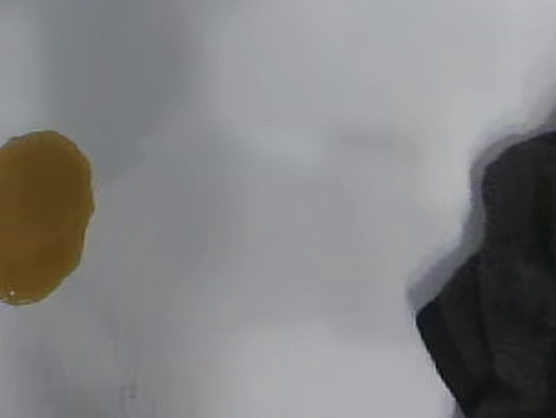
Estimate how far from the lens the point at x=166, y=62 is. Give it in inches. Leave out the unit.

10.6

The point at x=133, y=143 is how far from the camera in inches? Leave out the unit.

10.7

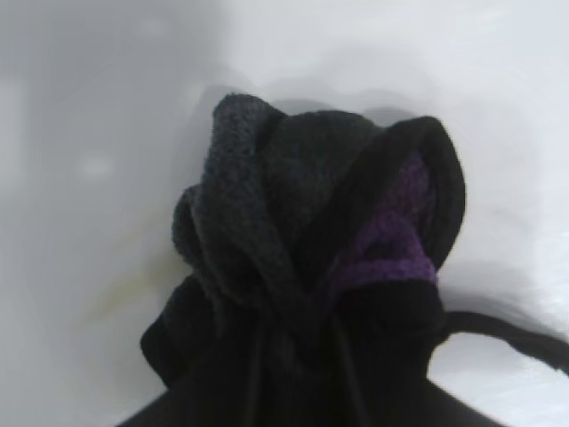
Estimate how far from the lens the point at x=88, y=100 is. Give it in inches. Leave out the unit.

5.0

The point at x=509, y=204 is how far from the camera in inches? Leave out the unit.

4.6

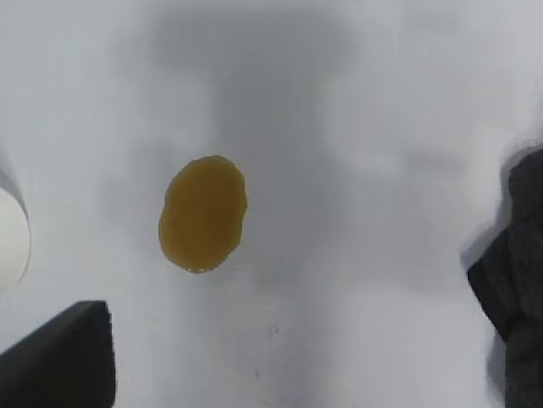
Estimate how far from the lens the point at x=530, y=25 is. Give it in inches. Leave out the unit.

9.1

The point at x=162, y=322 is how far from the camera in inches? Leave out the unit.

11.6

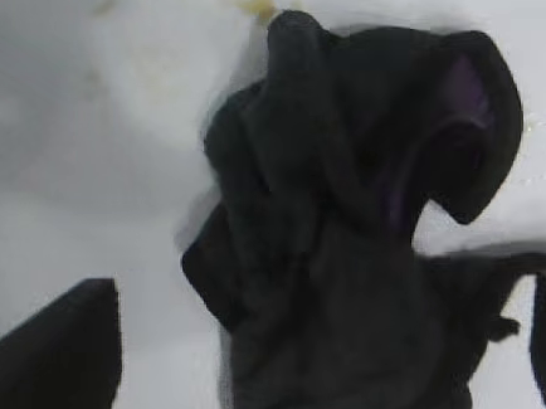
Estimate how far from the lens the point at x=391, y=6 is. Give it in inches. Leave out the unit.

6.7

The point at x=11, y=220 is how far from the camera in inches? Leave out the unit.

7.3

